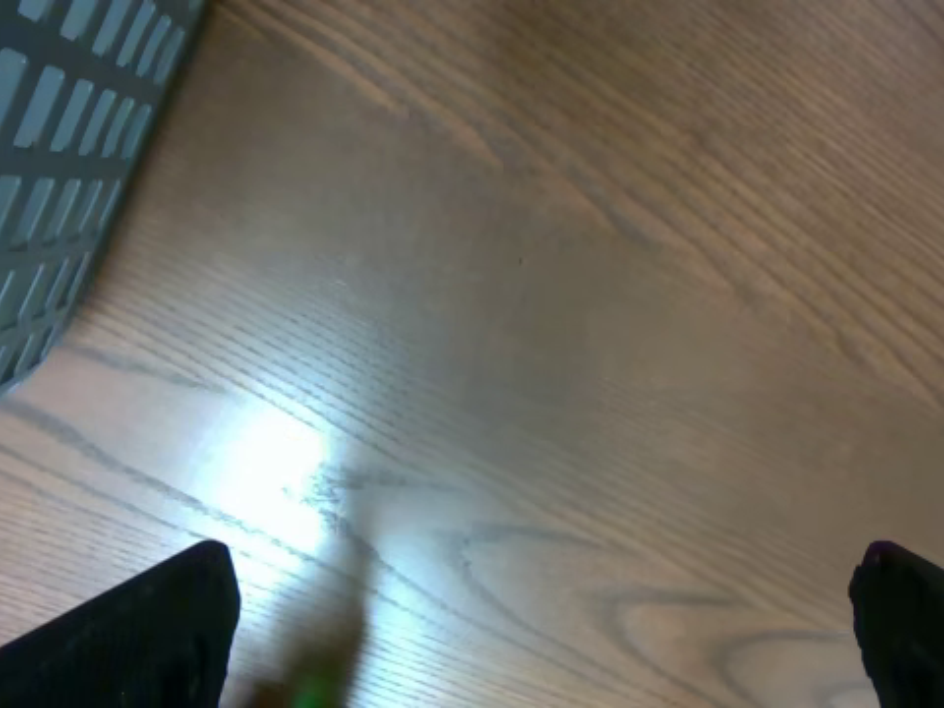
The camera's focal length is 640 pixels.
How far forward, along the gripper's axis, is the grey slotted basket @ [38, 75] from the tips of the jaws? [mm] Answer: 137 mm.
to reach the grey slotted basket do the jaws go right? Write 1 for yes and 0 for no. Answer: 0
